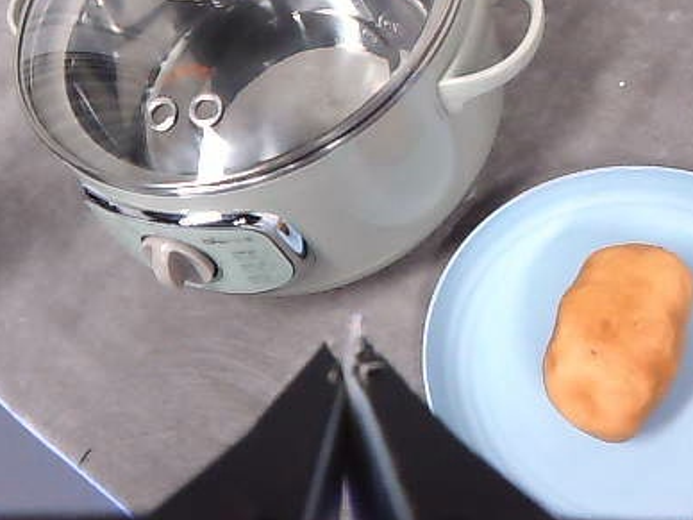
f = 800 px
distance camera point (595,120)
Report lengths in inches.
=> 18.3 in
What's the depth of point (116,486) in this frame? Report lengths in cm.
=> 45.3 cm
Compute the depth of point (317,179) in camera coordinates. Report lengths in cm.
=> 35.5 cm
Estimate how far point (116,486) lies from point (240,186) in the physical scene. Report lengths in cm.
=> 20.2 cm
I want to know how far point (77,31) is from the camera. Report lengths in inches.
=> 17.3 in
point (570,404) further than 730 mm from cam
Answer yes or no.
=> No
